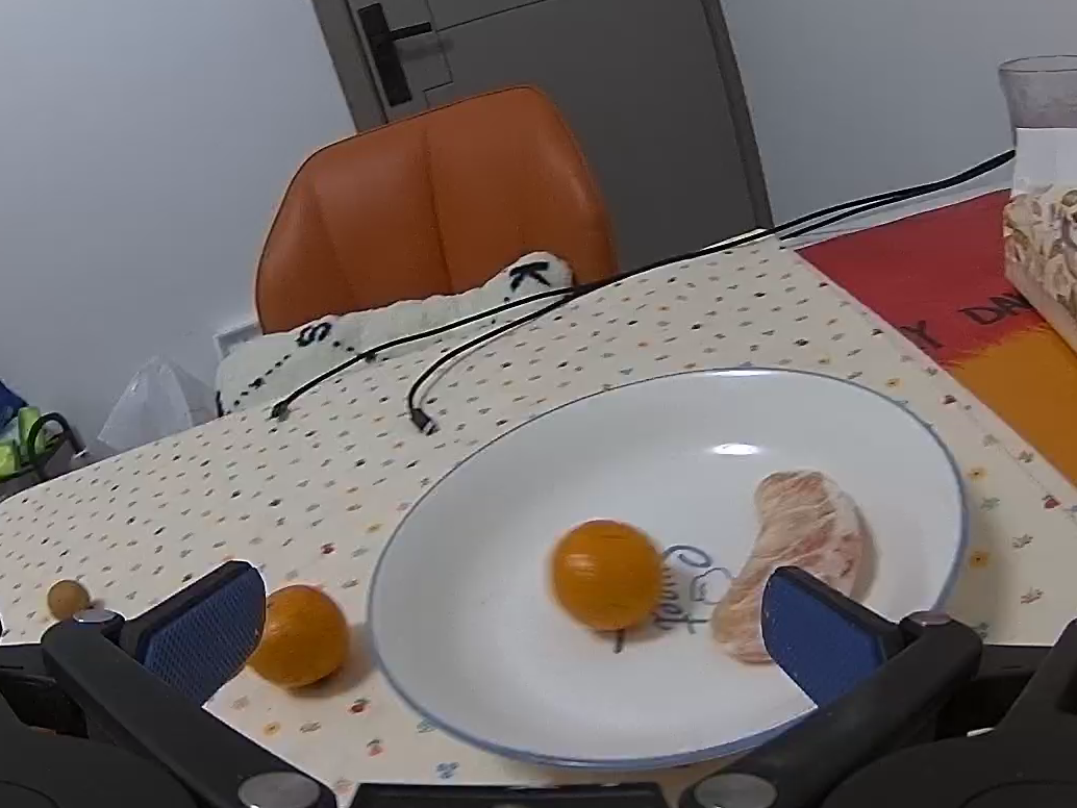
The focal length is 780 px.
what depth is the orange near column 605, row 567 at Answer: The orange near column 605, row 567 lies at roughly 0.250m from the camera.
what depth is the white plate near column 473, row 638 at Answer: The white plate near column 473, row 638 lies at roughly 0.271m from the camera.
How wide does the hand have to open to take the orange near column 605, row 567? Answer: The orange near column 605, row 567 is roughly 0.038m across.
